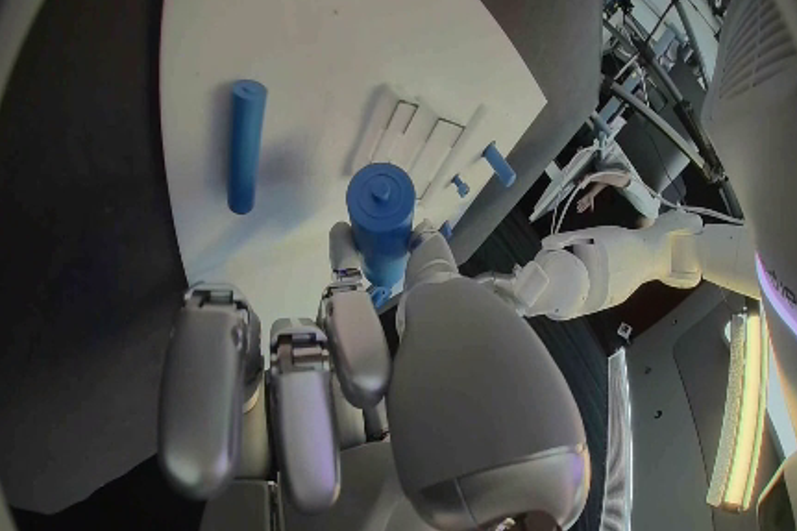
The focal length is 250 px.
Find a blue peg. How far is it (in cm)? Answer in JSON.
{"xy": [245, 148], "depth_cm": 8.4}
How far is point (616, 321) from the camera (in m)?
2.39
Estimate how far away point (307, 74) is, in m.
0.09
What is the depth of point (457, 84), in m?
0.15
